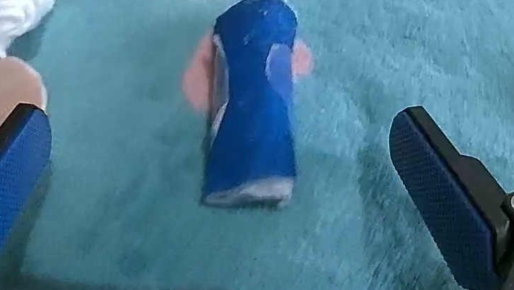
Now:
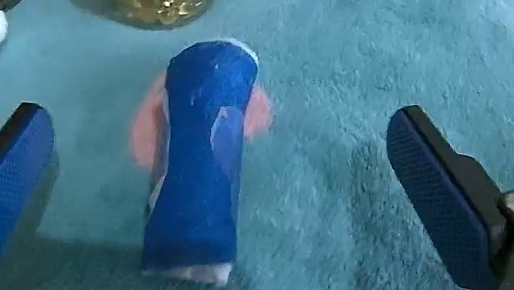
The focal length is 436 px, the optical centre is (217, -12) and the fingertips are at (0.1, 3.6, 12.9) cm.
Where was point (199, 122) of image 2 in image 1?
[255, 57]
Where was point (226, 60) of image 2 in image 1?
[272, 8]
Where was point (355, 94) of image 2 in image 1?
[384, 42]
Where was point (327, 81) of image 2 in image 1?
[359, 33]
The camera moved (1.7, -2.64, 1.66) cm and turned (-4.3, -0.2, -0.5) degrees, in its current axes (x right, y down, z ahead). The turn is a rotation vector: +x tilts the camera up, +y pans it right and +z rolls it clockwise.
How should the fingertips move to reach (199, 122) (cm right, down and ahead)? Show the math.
In image 1: (255, 57)
Lens distortion: small
Without the rotation = (255, 57) rotated by (4.3, 0.2, 0.5) degrees = (256, 24)
Shift in y = 24 − 122 = -98 px
Pixels from centre = 24 − (-12) = 36 px
Depth = (focal length × move down − pixels from centre × move ahead) / shift = (436 × (-2.64) − 36 × 1.66) / (-98) = (-1151.04 − 59.76) / (-98) = -1210.8 / (-98) = 12.4 cm
Right of the camera = (x − centre x) × depth / focal length = (199 − 217) × 12.4 / 436 = -0.5 cm
Down from the camera = (y − centre y) × depth / focal length = (122 − (-12)) × 12.4 / 436 = 3.8 cm
From the fingertips = (right, down, depth) − fingertips = (-0.5, 3.8, 12.4) − (0.1, 3.6, 12.9) = (-0.6, 0.2, -0.5) cm
Between the fingers? yes
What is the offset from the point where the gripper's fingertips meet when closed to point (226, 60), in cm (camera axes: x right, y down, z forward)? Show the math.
In image 1: (272, 8)
Lens distortion: small
Without the rotation = (272, 8) rotated by (4.3, 0.2, 0.5) degrees = (273, -24)
Shift in y = -24 − 60 = -84 px
Pixels from centre = -24 − (-12) = -12 px
Depth = (focal length × move down − pixels from centre × move ahead) / shift = (436 × (-2.64) − (-12) × 1.66) / (-84) = (-1151.04 − (-19.92)) / (-84) = -1131.12 / (-84) = 13.5 cm
Right of the camera = (x − centre x) × depth / focal length = (226 − 217) × 13.5 / 436 = 0.3 cm
Down from the camera = (y − centre y) × depth / focal length = (60 − (-12)) × 13.5 / 436 = 2.2 cm
From the fingertips = (right, down, depth) − fingertips = (0.3, 2.2, 13.5) − (0.1, 3.6, 12.9) = (0.2, -1.4, 0.6) cm
Between the fingers? maybe
